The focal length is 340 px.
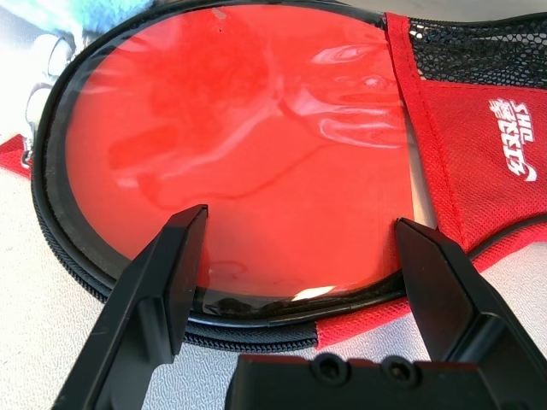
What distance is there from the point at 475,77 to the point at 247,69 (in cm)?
10.6

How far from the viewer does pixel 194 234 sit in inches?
4.03

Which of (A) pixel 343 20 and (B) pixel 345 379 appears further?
(A) pixel 343 20

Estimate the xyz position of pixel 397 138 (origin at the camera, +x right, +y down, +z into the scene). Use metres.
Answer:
(0.052, -0.029, 0.143)

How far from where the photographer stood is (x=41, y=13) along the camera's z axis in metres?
0.17

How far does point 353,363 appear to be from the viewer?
2.34 inches

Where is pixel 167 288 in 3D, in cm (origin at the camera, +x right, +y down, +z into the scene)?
(-2.5, 1.9, 7.8)

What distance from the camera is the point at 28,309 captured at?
0.12m

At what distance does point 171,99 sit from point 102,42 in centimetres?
4.6

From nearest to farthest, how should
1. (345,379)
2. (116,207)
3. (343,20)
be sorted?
1. (345,379)
2. (116,207)
3. (343,20)

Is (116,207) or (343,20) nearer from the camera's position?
(116,207)

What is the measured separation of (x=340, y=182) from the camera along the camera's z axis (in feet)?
0.42

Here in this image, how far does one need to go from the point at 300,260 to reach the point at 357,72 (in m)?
0.10

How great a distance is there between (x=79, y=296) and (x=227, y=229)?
0.06 meters

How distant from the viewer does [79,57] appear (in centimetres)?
14.8

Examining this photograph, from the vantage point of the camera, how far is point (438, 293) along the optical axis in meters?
0.09

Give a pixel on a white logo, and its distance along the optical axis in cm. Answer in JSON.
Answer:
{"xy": [513, 136], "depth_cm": 13.6}

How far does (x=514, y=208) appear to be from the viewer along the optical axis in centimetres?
12.8
